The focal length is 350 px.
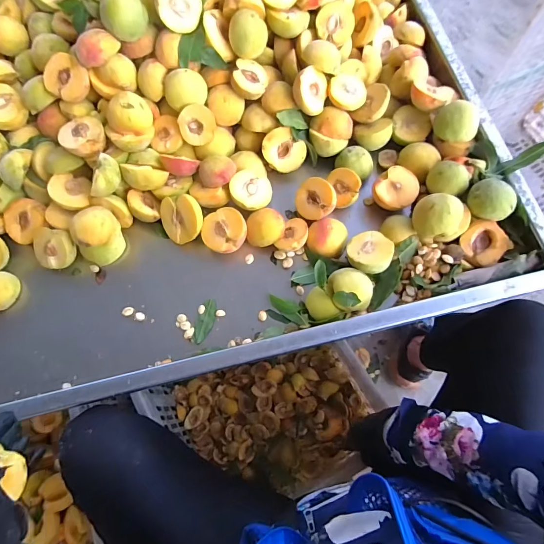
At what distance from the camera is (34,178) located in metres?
0.549

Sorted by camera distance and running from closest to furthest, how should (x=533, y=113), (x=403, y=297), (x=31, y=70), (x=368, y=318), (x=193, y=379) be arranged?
(x=368, y=318), (x=403, y=297), (x=31, y=70), (x=193, y=379), (x=533, y=113)

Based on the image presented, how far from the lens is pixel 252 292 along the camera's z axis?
505 millimetres

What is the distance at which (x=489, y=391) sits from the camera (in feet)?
1.657

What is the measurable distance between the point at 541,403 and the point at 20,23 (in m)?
0.932

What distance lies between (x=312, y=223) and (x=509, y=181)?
0.927 ft

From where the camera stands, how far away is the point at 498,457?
1.096 feet

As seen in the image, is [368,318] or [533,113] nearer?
[368,318]

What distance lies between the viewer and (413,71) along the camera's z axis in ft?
1.739

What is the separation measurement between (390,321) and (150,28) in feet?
1.685

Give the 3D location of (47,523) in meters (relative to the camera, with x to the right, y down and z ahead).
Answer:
(-0.422, 0.479, 0.673)

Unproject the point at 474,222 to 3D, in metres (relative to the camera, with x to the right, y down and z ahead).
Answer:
(0.285, -0.068, 0.478)

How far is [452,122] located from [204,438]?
0.697 m

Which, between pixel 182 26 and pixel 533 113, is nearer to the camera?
pixel 182 26

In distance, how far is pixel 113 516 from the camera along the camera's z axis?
0.390 meters

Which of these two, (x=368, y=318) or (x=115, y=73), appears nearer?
(x=368, y=318)

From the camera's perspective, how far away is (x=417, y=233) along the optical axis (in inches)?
19.06

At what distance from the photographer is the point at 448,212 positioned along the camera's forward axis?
446mm

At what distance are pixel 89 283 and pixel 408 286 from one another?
0.461m

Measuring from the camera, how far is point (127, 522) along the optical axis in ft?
1.272

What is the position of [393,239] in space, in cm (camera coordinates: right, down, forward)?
(17.4, -4.5, 48.9)

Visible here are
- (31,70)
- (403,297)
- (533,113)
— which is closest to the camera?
(403,297)

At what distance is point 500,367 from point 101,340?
56.4 cm
